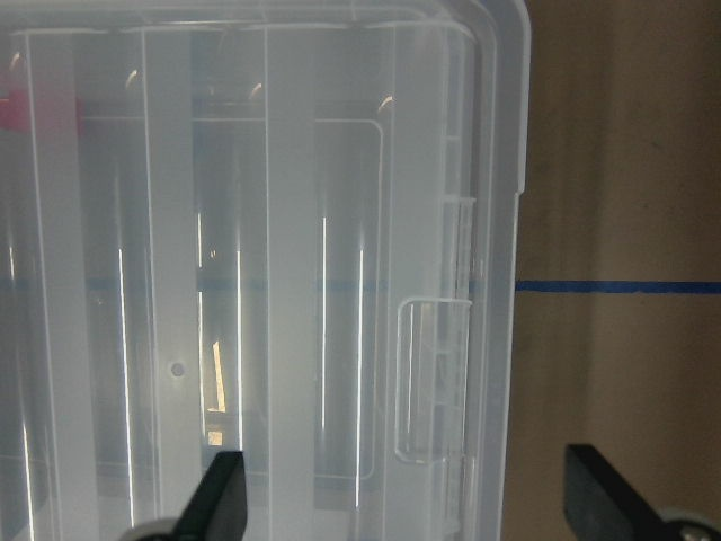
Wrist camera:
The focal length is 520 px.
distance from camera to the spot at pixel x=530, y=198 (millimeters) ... 422
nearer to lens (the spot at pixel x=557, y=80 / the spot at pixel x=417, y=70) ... spot at pixel x=417, y=70
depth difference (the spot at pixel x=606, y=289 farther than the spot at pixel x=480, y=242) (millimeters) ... 165
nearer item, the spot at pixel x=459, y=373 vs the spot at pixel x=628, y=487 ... spot at pixel x=628, y=487
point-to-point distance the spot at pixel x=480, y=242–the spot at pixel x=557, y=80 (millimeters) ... 219
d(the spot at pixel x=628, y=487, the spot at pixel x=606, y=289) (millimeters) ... 336
